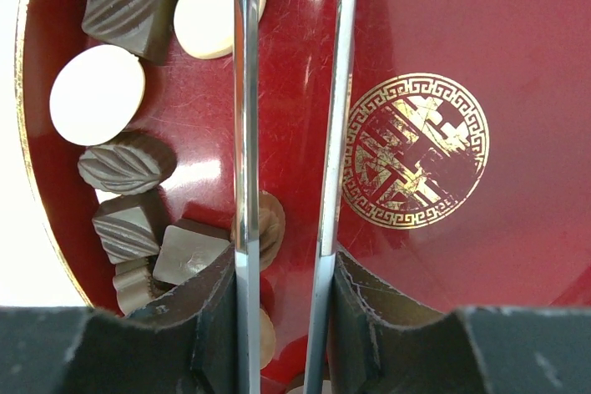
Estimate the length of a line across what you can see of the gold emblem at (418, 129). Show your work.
Real size ≈ 6.9 cm
Endpoints: (409, 228), (424, 73)
Apparent size = √((424 − 409)² + (228 − 73)²) = 156 px
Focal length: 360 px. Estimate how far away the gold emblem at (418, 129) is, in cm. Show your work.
Distance = focal length × real size ÷ apparent size = 360 × 6.9 ÷ 156 = 15.9 cm
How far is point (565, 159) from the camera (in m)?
0.164
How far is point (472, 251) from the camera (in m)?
0.178
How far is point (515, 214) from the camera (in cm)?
17.3
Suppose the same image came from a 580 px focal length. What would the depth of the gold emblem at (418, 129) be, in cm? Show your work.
Distance = focal length × real size ÷ apparent size = 580 × 6.9 ÷ 156 = 25.7 cm
